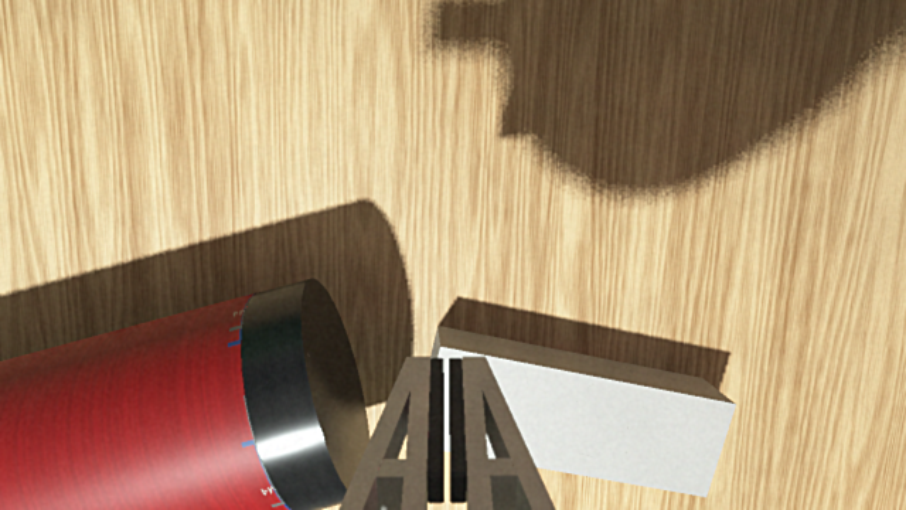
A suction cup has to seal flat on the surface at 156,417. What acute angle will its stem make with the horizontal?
62°.
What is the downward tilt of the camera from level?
79°.
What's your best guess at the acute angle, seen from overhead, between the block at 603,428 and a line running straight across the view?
13°.
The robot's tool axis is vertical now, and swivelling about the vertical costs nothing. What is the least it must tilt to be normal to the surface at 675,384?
90°.
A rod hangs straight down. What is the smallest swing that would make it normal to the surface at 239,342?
51°.
